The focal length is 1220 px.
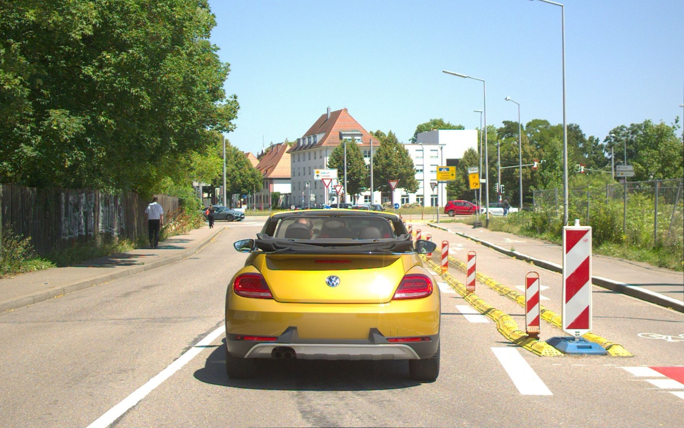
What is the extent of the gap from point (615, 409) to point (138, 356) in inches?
196

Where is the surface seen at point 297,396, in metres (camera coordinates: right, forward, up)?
(-0.33, 9.49, -1.44)

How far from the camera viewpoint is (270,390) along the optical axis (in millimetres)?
9349

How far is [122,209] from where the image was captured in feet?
130

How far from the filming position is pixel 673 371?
11.4 metres

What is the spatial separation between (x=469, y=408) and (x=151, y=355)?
4104 millimetres

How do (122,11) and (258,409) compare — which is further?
(122,11)

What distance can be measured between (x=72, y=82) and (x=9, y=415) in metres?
21.3

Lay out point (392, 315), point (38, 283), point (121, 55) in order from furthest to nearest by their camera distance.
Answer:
point (121, 55) > point (38, 283) > point (392, 315)

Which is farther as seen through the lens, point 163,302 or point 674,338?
point 163,302

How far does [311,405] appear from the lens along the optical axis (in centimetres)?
926

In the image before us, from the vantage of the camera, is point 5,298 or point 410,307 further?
point 5,298

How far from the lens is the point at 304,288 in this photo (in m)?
9.29

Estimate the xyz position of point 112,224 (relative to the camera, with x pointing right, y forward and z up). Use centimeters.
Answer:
(-717, 3849, -48)

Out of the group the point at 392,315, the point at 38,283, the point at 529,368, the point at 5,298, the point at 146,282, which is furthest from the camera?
the point at 146,282

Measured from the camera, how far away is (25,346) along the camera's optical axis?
1350cm

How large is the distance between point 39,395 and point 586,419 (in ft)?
14.1

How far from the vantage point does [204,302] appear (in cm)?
1981

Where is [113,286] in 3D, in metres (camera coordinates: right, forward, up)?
(-4.42, 23.91, -1.50)

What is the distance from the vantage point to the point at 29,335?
49.2 ft

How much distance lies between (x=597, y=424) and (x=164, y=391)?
11.4 ft

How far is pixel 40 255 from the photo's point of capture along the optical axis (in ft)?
98.9

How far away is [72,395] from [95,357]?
258 centimetres
